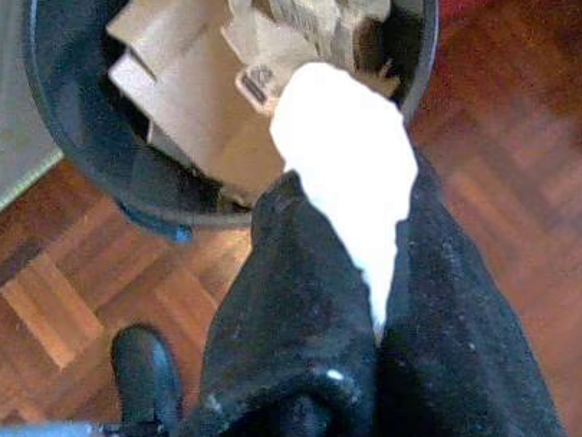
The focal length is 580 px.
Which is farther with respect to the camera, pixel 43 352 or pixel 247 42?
pixel 43 352

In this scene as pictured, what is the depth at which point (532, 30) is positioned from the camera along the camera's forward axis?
2.124 ft

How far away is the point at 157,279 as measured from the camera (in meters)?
0.70

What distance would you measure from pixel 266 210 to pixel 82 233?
68.5cm

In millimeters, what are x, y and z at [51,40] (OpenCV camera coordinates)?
(-181, -134, 448)

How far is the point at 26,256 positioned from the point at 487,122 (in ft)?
1.88

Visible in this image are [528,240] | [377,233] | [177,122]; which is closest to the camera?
[377,233]

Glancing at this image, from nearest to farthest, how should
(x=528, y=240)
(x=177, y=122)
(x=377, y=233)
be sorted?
(x=377, y=233), (x=177, y=122), (x=528, y=240)

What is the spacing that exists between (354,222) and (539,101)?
2.170 ft

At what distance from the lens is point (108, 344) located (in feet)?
2.31

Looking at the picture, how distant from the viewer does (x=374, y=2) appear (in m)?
0.47

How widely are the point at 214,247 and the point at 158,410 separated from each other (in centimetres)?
19.2

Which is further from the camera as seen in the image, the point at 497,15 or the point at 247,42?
the point at 497,15

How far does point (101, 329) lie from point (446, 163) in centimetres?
45.5

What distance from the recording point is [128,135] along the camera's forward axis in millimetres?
520

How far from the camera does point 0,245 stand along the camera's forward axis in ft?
2.38

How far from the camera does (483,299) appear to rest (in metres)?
0.06

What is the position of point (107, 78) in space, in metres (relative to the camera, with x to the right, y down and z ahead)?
(-0.161, -0.123, 0.518)

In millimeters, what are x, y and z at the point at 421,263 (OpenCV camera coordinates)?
(14, 5, 63)

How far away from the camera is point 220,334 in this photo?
0.06m

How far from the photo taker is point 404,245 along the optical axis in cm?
6.5

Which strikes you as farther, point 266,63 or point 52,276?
point 52,276
